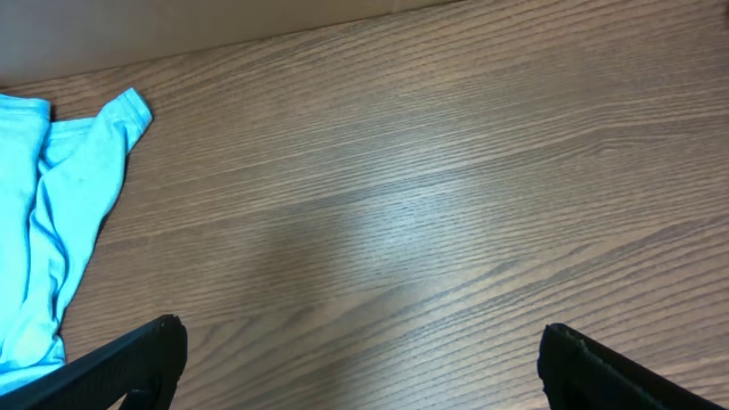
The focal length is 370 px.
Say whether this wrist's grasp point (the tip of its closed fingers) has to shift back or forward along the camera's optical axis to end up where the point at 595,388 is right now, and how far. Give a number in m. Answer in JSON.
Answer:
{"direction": "back", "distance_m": 0.021}

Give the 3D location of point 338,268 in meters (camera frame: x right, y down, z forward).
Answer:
(-0.024, 0.056, 0.331)

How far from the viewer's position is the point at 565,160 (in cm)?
34.6

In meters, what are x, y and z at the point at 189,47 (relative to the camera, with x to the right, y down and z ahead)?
(-0.164, -0.148, 0.342)

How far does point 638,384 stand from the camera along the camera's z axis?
0.209 ft

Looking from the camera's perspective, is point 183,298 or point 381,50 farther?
point 381,50

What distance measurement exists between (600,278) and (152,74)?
459mm

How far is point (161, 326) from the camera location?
0.085 meters

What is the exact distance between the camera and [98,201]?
32.6 cm

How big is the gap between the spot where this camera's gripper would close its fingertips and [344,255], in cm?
23.8

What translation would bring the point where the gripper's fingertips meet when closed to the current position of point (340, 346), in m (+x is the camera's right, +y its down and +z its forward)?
(-0.022, 0.090, 0.228)

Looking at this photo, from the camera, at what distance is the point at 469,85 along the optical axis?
0.353m

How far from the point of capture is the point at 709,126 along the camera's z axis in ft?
1.154

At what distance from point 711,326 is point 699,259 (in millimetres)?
60

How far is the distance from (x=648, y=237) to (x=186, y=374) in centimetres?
43.4

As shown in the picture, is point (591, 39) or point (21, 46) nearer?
point (21, 46)

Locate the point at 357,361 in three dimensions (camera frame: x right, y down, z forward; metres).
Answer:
(-0.008, 0.136, 0.322)

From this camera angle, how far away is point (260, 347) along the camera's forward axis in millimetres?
322

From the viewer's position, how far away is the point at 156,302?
0.325m

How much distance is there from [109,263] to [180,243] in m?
0.065

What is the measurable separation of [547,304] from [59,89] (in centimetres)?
49.4

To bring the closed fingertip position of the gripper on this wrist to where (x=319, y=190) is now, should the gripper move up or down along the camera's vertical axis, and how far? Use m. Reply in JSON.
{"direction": "up", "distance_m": 0.048}

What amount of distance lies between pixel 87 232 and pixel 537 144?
41.7cm

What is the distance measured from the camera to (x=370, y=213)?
1.107 feet
